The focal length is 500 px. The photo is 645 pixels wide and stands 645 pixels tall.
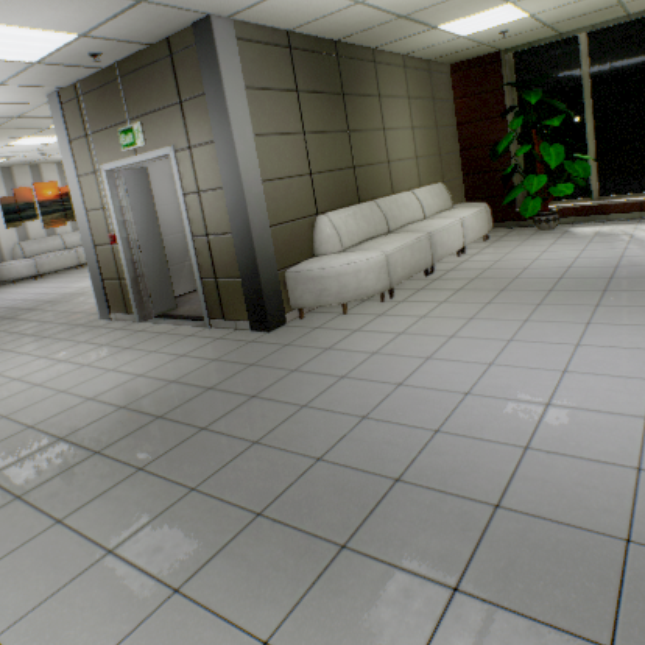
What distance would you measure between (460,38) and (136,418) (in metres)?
6.98

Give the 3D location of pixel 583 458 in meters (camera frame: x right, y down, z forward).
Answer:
(1.28, 0.65, 2.58)

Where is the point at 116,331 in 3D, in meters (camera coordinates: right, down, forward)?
(-2.74, 0.07, 6.68)

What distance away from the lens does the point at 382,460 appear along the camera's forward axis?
9.35ft

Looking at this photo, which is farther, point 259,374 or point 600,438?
point 259,374

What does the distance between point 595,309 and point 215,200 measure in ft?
12.9

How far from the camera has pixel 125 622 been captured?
2.11 m

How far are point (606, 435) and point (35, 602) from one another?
2.80m

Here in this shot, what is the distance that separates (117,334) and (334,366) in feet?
11.7

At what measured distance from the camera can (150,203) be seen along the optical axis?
6828mm

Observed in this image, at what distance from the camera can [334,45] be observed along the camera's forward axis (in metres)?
6.17

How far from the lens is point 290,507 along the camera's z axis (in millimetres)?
2604

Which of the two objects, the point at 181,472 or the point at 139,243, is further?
the point at 139,243

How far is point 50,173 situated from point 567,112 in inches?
561

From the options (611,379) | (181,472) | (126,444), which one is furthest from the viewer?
(126,444)

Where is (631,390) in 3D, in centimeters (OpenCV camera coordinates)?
(187, 38, 311)

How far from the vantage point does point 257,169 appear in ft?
16.9

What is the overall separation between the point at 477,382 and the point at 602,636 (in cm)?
191

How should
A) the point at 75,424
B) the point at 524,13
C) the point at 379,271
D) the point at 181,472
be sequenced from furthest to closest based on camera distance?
the point at 524,13 > the point at 379,271 > the point at 75,424 > the point at 181,472

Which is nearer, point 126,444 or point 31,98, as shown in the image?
point 126,444

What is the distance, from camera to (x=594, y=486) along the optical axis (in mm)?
2376

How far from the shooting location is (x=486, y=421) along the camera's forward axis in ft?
10.00

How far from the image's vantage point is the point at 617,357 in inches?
140
